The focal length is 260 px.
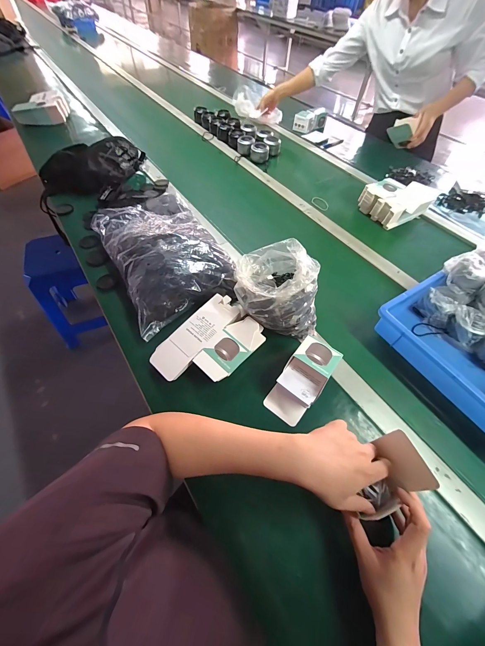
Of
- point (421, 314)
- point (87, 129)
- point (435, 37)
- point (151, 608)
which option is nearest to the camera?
point (151, 608)

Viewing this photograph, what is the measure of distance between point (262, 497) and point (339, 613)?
0.535ft

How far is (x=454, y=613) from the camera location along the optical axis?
0.36m

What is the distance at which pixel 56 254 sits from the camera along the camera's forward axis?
1213 mm

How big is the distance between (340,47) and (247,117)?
0.47m

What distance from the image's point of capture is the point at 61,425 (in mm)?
1364

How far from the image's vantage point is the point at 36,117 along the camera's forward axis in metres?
1.20

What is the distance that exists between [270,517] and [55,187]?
1208mm

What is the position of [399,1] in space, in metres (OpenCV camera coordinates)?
(0.569, -1.167, 0.958)

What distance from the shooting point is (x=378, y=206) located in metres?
0.86

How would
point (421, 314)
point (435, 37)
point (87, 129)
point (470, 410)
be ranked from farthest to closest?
point (87, 129) > point (435, 37) > point (421, 314) > point (470, 410)

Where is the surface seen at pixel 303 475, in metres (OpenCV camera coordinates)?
(0.075, 0.189, 0.325)

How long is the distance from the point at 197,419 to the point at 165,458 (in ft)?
0.21

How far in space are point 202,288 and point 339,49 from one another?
1289 mm

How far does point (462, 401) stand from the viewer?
0.50 meters

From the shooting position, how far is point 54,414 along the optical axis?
1337 millimetres

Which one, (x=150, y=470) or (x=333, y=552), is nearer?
(x=150, y=470)

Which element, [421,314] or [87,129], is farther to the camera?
[87,129]

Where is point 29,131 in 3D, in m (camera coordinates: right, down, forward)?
(-0.984, -0.885, 1.217)

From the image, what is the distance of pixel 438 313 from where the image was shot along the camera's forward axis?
61.0 centimetres

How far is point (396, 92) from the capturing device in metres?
1.12

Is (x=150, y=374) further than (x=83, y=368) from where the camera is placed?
No

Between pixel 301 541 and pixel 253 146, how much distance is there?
1.28m
